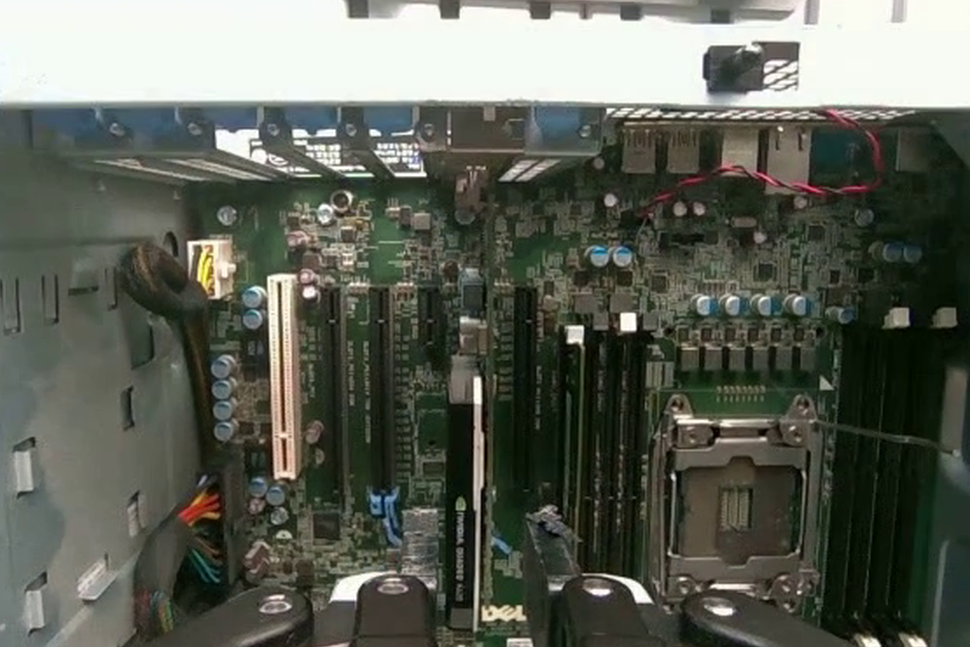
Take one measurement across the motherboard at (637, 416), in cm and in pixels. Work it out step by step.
Actual span ≈ 30.0 cm
Edge pixels: (247, 470), (926, 377)
Span in pixels = √((926 − 247)² + (470 − 377)²) = 685 px
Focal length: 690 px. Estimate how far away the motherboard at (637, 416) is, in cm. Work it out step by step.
Distance from the camera = focal length × actual span / span in pixels = 690 × 30.0 / 685 = 30.2 cm
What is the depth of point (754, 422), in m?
0.298
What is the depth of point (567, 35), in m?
0.137
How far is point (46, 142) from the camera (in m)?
0.180
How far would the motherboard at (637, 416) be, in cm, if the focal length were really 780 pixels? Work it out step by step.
Distance from the camera = focal length × actual span / span in pixels = 780 × 30.0 / 685 = 34.2 cm
